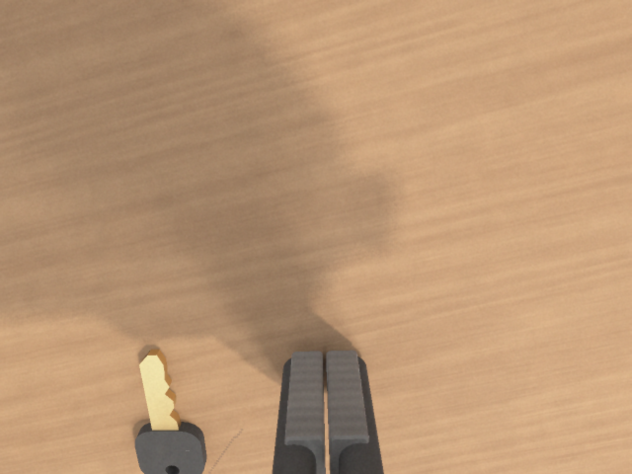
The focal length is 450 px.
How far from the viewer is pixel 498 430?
0.128 m

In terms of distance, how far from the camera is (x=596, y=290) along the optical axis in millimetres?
110

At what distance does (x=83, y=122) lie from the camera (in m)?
0.095

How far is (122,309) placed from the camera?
11.3 cm

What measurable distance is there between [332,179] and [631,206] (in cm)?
6.8

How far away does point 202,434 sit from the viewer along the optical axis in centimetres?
12.8

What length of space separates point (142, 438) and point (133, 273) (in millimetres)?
50

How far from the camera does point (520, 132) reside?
0.313ft

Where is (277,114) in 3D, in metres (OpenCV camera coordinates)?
(-0.008, -0.025, 0.094)

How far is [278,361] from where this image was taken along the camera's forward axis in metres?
0.119

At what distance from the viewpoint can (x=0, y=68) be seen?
0.297 feet

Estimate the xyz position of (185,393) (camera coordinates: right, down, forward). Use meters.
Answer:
(-0.036, 0.043, 0.123)

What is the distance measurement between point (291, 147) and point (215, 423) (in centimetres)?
8.1
